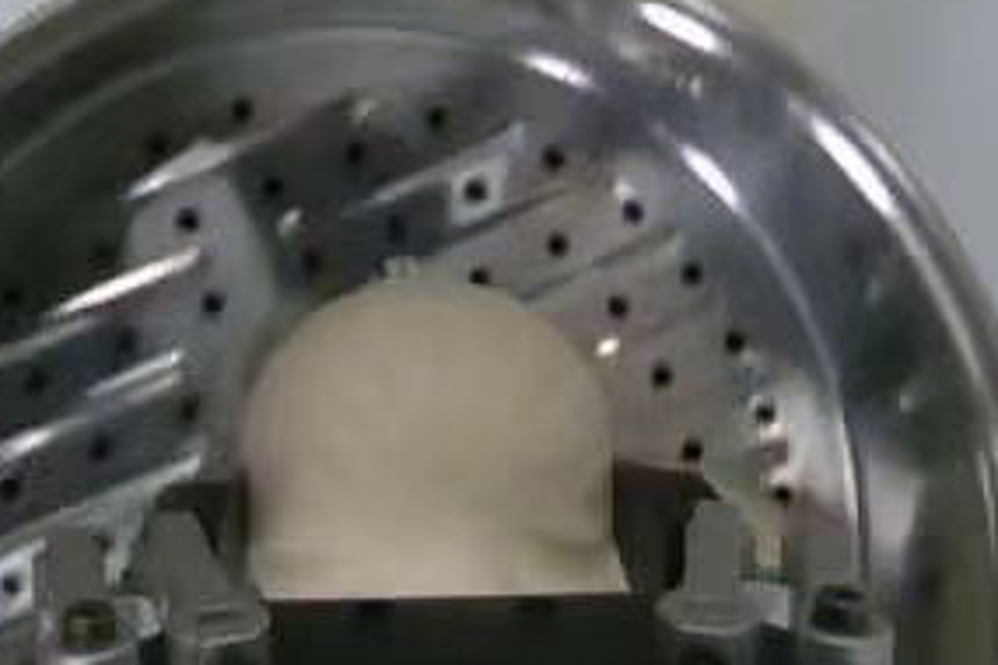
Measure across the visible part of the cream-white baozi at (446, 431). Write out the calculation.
True size ≈ 7.3 cm
Edge pixels: (239, 438), (610, 427)
Size in the image = √((610 − 239)² + (438 − 427)²) = 371 px
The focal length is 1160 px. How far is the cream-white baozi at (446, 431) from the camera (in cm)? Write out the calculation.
Distance = focal length × true size ÷ size in the image = 1160 × 7.3 ÷ 371 = 22.8 cm
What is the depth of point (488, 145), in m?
0.316
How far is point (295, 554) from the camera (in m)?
0.213
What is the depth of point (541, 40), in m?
0.285
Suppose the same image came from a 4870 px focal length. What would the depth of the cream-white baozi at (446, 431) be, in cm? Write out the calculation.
Distance = focal length × true size ÷ size in the image = 4870 × 7.3 ÷ 371 = 95.8 cm
